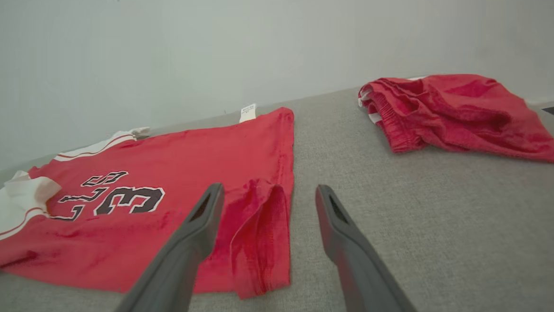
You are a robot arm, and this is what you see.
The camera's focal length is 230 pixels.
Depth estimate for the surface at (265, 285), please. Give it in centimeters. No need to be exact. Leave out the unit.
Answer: 16
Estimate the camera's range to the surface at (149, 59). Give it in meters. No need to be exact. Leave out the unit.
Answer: 0.61
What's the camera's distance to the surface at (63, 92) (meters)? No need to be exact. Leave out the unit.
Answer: 0.64
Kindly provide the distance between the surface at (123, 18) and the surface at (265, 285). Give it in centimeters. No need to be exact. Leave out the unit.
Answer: 67
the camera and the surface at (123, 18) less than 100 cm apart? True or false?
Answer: True
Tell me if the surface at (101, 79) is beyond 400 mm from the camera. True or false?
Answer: True
